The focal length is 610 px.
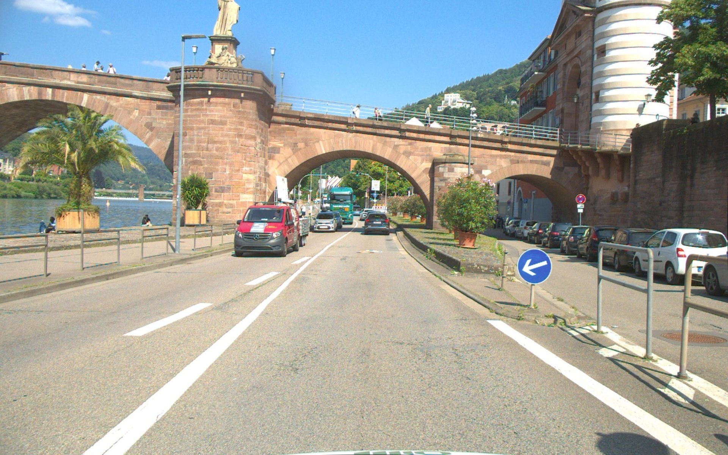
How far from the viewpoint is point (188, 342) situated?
761cm

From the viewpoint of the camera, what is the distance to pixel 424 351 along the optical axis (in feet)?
24.0

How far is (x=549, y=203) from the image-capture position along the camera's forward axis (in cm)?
5871

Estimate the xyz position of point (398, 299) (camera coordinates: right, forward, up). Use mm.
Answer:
(566, 12106, -1424)

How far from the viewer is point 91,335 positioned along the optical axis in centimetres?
809

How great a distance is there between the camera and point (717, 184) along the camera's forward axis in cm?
2094

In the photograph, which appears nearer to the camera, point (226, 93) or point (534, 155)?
point (226, 93)

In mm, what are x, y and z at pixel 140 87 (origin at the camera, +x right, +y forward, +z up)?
(-16141, 43136, 9184)

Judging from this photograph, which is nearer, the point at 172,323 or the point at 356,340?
the point at 356,340

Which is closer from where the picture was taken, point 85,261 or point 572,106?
point 85,261

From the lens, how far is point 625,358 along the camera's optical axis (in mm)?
7066

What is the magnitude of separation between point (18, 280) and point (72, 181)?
15.1 meters

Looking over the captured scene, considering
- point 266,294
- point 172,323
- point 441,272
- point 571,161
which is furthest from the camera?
point 571,161

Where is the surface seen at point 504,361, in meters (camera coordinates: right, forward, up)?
(1.50, 6.83, -1.46)

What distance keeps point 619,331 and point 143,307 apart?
7809mm

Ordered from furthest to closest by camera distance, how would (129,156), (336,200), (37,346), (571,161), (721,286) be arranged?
(336,200)
(571,161)
(129,156)
(721,286)
(37,346)

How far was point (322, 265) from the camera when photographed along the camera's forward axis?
19.0 metres

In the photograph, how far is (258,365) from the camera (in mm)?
6604

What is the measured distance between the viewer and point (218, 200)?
38166mm

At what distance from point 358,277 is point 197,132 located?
25707mm

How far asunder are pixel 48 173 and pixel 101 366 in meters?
25.3

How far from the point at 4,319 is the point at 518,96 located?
71.9 m

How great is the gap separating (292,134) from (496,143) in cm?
1429
